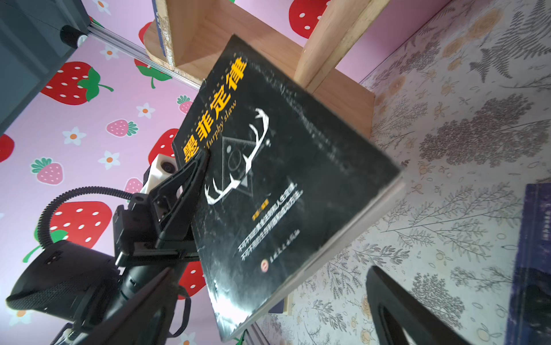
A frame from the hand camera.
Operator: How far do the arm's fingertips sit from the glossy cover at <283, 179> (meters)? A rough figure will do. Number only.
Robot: 0.05
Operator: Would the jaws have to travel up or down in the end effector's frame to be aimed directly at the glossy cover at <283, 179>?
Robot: up
